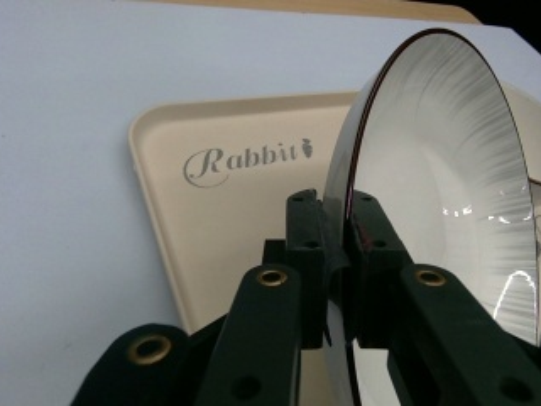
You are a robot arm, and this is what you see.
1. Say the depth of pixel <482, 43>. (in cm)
It's about 51.9 cm away.
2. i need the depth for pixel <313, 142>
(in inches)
Roughly 11.3 in.
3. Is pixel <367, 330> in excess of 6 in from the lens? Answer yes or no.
no
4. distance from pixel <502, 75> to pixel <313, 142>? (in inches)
Around 14.0 in, point to point.
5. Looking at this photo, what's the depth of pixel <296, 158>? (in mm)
It's 273 mm away.
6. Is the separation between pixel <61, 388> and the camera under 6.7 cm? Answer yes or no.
no
